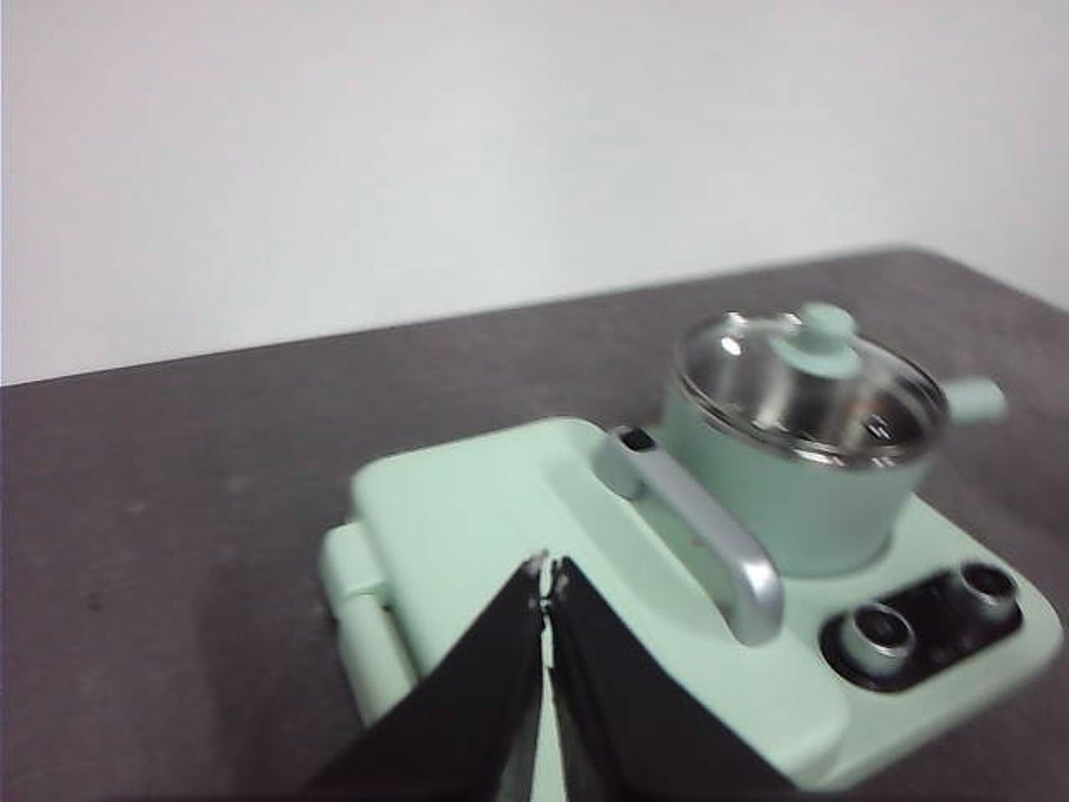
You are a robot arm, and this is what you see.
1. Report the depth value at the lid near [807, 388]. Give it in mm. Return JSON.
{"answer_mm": 448}
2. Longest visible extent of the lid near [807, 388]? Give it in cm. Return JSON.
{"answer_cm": 15.4}
